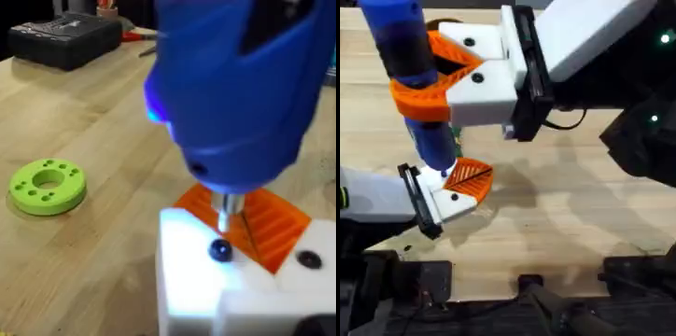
<question>Say whether the black case at (66, 40) is located less than 2000 millimeters from the camera that shot this. (yes/no)</question>
<answer>yes</answer>
<question>What's the z-distance of pixel (153, 231) from the camera in millimeters?</question>
<answer>377 millimeters</answer>
<question>So is pixel (254, 168) further from the camera than 210 millimeters, would you say? (yes/no)</question>
<answer>no</answer>
<question>Does pixel (146, 273) appear deeper in the image than pixel (248, 19)? (yes/no)</question>
<answer>yes</answer>
<question>the camera and pixel (275, 63) less than 61 millimeters apart? (yes/no)</question>
<answer>no</answer>
